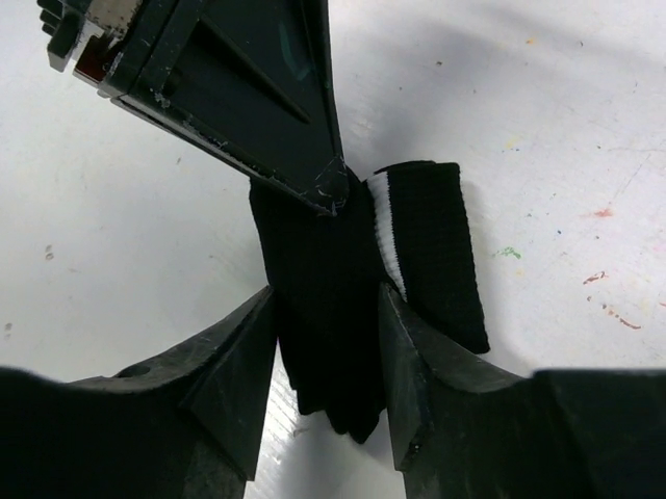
Out of the spot at (101, 329) and the spot at (275, 267), the one further from the camera is the spot at (101, 329).
Taking depth into account, the spot at (533, 53) and the spot at (248, 212) are 0.15 m apart.
The z-distance from the camera to the spot at (480, 474) is 0.05 m.
The Euclidean distance from the spot at (396, 59) to the spot at (101, 329) measures 0.20 m.
The segment joining the spot at (480, 474) and the spot at (275, 267) has a length of 0.11 m.
The spot at (264, 251) lies at roughly 0.16 m from the camera.
The spot at (533, 53) has a depth from the camera of 0.19 m.
